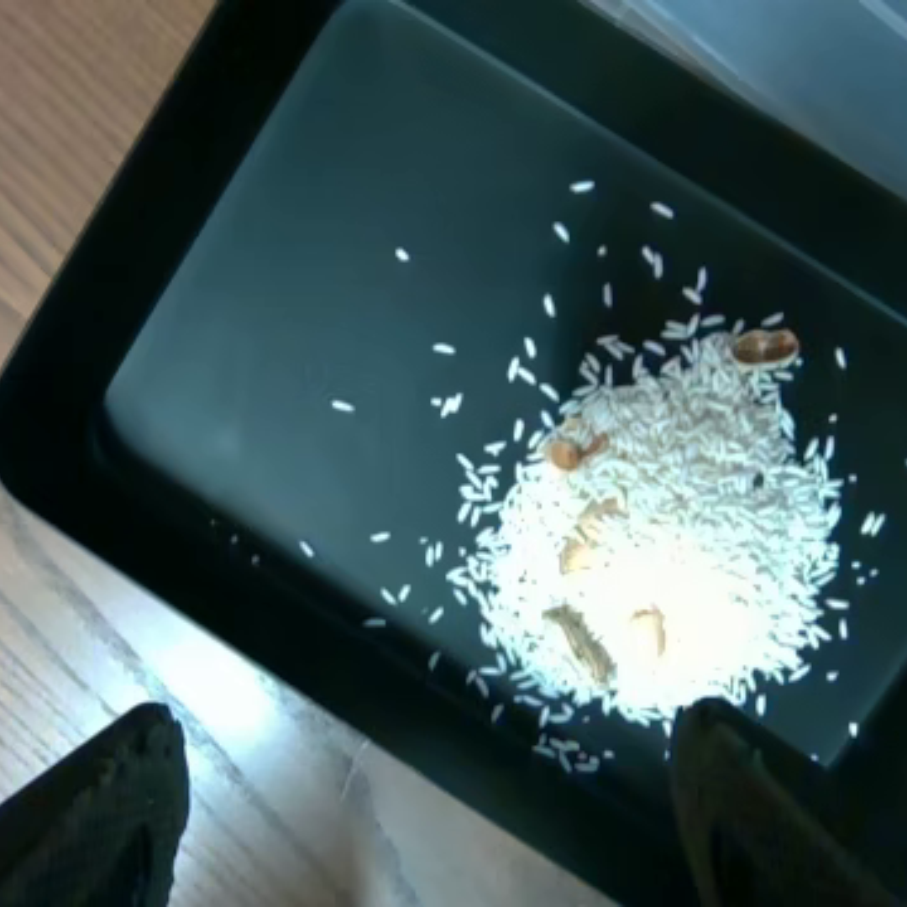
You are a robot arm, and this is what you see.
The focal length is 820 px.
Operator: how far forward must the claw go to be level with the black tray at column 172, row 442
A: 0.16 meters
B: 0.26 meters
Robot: A
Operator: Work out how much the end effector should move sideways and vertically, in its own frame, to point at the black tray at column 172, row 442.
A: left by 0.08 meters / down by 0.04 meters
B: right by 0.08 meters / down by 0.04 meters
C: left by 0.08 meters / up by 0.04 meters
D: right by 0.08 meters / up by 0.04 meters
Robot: A
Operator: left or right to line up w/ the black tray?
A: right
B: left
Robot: B
